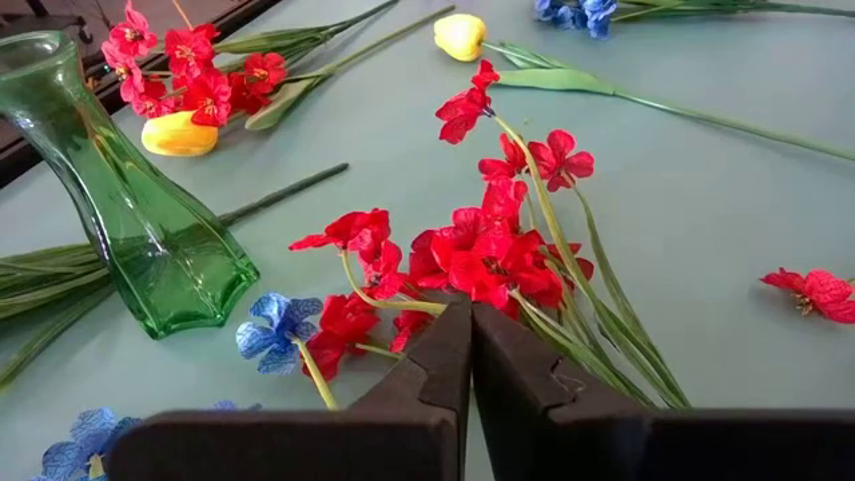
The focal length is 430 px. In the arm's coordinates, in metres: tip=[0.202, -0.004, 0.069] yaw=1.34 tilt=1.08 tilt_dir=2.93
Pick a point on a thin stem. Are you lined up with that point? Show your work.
Thin stem: at (318, 380)
Going straight down, the gripper lands at: (465, 432)
Offset right in the image: about -0.058 m
Offset up in the image: about 0.015 m
Image right, in the arm's axes = (cos(yaw), sin(yaw)) = (cos(1.34), sin(1.34)) = (0.229, 0.973)
Image up, in the arm's axes = (-sin(yaw), cos(yaw)) = (-0.973, 0.229)
Move = offset right * image right + offset up * image up = -0.058 * (0.229, 0.973) + 0.015 * (-0.973, 0.229) = (-0.028, -0.053) m
Target = tip + move = (0.202, -0.004) + (-0.028, -0.053) = (0.174, -0.057) m
Distance to move = sqrt((-0.028)^2 + (-0.053)^2) = 0.060 m
Lined up (within 0.02 m)? 0.060 >= 0.02, so no
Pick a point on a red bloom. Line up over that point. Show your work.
Red bloom: at (820, 291)
Going straight down, the gripper lands at: (465, 432)
Offset right in the image: about 0.156 m
Offset up in the image: about 0.051 m
Image right, in the arm's axes = (cos(yaw), sin(yaw)) = (cos(1.34), sin(1.34)) = (0.229, 0.973)
Image up, in the arm's axes = (-sin(yaw), cos(yaw)) = (-0.973, 0.229)
Move = offset right * image right + offset up * image up = 0.156 * (0.229, 0.973) + 0.051 * (-0.973, 0.229) = (-0.014, 0.163) m
Target = tip + move = (0.202, -0.004) + (-0.014, 0.163) = (0.188, 0.159) m
Distance to move = sqrt((-0.014)^2 + 0.163^2) = 0.164 m
Already lined up (within 0.02 m)? 0.164 >= 0.02, so no
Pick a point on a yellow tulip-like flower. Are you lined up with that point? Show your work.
Yellow tulip-like flower: at (458, 28)
Going straight down, the gripper lands at: (465, 432)
Offset right in the image: about 0.010 m
Offset up in the image: about 0.313 m
Image right, in the arm's axes = (cos(yaw), sin(yaw)) = (cos(1.34), sin(1.34)) = (0.229, 0.973)
Image up, in the arm's axes = (-sin(yaw), cos(yaw)) = (-0.973, 0.229)
Move = offset right * image right + offset up * image up = 0.010 * (0.229, 0.973) + 0.313 * (-0.973, 0.229) = (-0.302, 0.081) m
Target = tip + move = (0.202, -0.004) + (-0.302, 0.081) = (-0.100, 0.077) m
Distance to move = sqrt((-0.302)^2 + 0.081^2) = 0.313 m
Lined up (within 0.02 m)? 0.313 >= 0.02, so no
